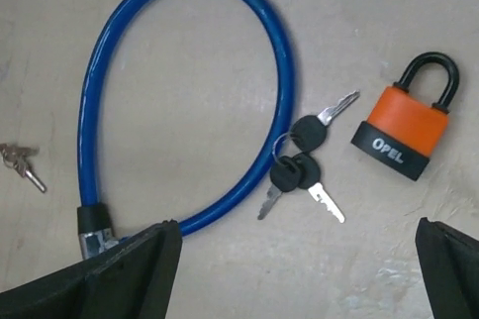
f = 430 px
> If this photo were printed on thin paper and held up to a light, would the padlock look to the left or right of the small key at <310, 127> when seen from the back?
left
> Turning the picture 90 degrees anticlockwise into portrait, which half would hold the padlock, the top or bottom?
top
